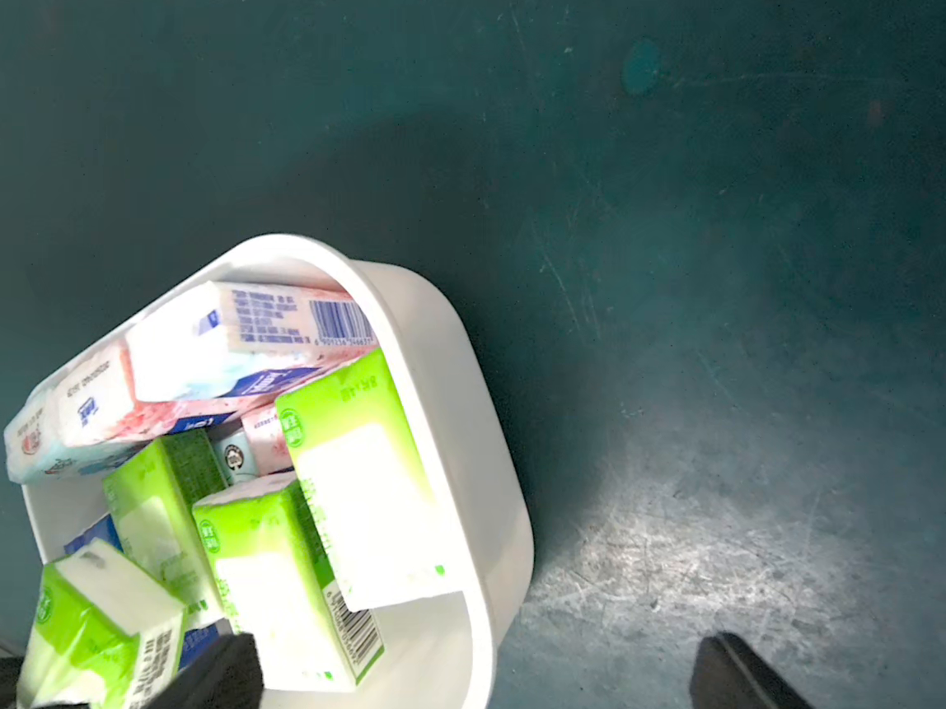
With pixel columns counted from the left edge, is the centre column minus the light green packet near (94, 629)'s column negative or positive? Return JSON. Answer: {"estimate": "positive"}
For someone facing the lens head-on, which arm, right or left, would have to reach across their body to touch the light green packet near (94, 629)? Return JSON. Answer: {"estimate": "left"}
